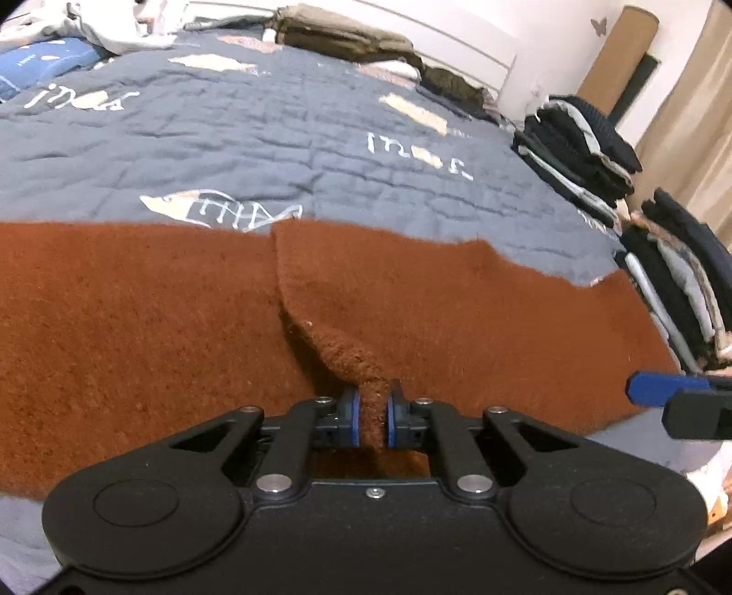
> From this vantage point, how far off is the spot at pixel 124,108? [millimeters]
304 millimetres
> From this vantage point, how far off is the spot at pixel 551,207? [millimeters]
628 millimetres
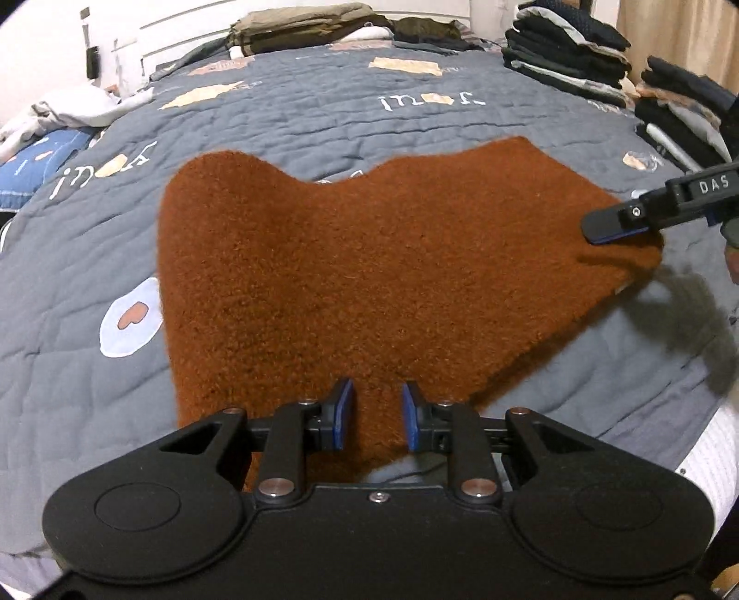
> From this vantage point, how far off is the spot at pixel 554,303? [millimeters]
181 millimetres
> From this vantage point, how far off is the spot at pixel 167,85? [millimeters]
840 millimetres
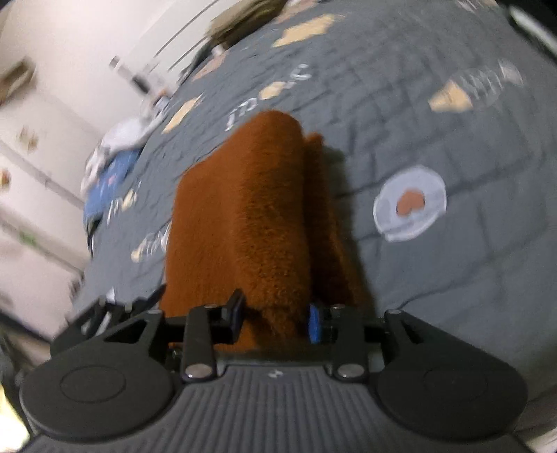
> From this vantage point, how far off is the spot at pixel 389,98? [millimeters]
258 millimetres
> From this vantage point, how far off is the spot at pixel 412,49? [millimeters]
271 millimetres
